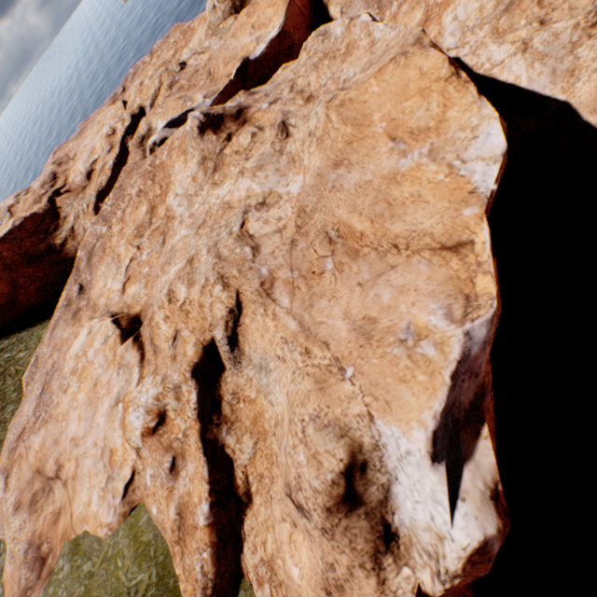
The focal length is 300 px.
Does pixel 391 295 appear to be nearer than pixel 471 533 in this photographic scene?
No

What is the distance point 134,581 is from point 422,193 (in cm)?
2263

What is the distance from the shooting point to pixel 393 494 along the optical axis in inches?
391

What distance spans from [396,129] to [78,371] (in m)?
26.2

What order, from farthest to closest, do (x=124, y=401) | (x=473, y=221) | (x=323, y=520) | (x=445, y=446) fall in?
1. (x=124, y=401)
2. (x=473, y=221)
3. (x=323, y=520)
4. (x=445, y=446)

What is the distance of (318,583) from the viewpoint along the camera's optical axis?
1062 cm

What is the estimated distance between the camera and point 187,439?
49.6 feet

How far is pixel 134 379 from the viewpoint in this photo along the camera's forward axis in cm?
1884

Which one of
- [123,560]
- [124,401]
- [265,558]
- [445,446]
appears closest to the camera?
[445,446]

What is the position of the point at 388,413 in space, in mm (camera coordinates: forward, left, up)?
(10070, -3037, -3887)

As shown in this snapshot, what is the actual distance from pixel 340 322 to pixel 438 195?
23.4 feet

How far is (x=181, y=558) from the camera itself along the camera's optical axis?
13586 mm

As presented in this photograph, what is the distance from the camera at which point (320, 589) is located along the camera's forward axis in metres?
10.6

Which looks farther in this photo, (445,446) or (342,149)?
(342,149)

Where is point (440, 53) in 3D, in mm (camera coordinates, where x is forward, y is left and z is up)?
(14906, -7104, 12228)

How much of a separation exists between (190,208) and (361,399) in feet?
72.2

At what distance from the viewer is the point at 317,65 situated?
24.1 m

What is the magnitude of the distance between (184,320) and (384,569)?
13.8 meters

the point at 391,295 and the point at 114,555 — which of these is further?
the point at 114,555

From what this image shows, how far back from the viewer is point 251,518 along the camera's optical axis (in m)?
13.9

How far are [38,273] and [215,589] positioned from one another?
39.0 meters

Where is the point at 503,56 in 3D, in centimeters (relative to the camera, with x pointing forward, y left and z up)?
(2172, -1490, 1761)

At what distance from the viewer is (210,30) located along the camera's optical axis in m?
50.3
